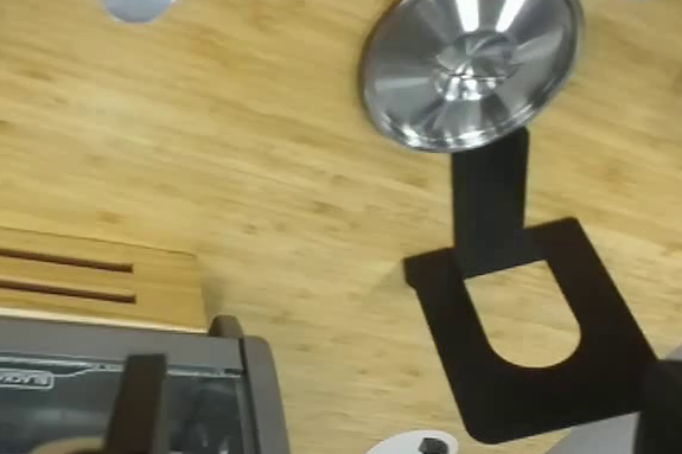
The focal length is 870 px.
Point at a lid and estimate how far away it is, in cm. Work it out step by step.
Location: (471, 50)
Opposite edges: (365, 107), (577, 1)
Apparent size = sqrt((577 - 365)^2 + (107 - 1)^2) = 237 px
True size ≈ 12.4 cm
Distance = focal length * true size / apparent size = 870 * 12.4 / 237 = 45.5 cm
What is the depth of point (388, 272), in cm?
62.4
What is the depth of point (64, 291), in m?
0.521
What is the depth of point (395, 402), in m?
0.775
